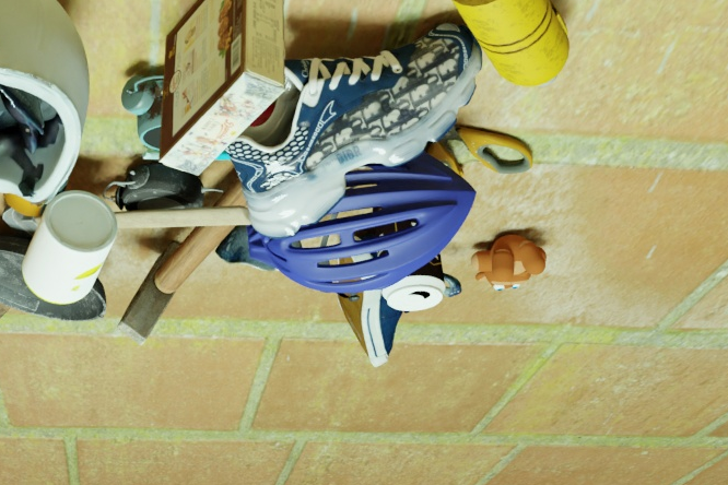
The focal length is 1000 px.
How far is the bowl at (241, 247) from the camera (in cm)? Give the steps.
Edges: (216, 249), (275, 270)
Actual span ≈ 7.4 cm
Span in pixels = √((275 − 216)² + (270 − 249)²) = 63 px
Depth = focal length × actual span / span in pixels = 1000 × 7.4 / 63 = 117.5 cm
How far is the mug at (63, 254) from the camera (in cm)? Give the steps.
Edges: (92, 193), (46, 302)
Actual span ≈ 12.8 cm
Span in pixels = √((92 − 46)² + (302 − 193)²) = 118 px
Depth = focal length × actual span / span in pixels = 1000 × 12.8 / 118 = 108.5 cm
